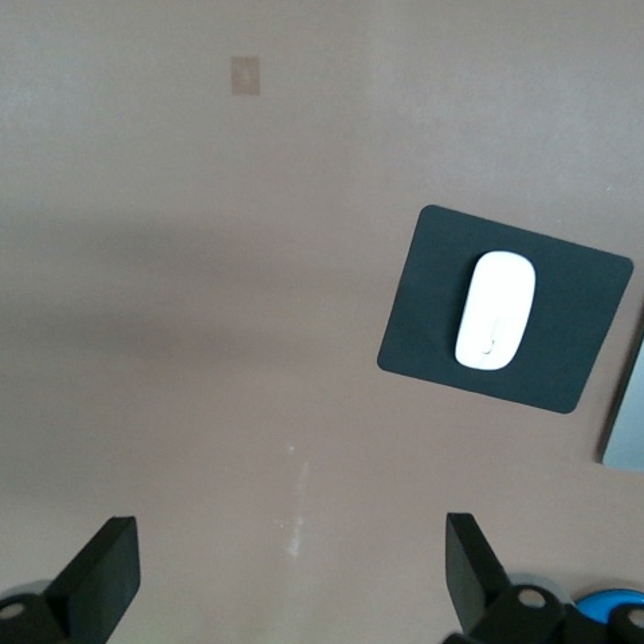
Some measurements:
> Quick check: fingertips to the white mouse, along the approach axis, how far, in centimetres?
30.9 centimeters
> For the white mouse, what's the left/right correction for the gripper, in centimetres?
right 16.5 centimeters
